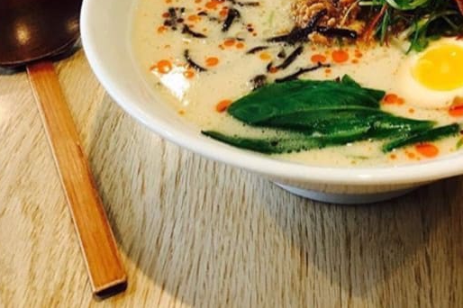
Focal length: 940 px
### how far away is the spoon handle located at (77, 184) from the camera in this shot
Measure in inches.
16.5in

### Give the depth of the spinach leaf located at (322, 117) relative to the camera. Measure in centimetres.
39.7cm

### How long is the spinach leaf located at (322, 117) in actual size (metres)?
0.108m

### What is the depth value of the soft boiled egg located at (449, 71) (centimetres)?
43.3cm

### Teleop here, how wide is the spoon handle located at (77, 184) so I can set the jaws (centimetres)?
1.3cm

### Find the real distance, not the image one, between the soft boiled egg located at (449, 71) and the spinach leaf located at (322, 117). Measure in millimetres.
72mm

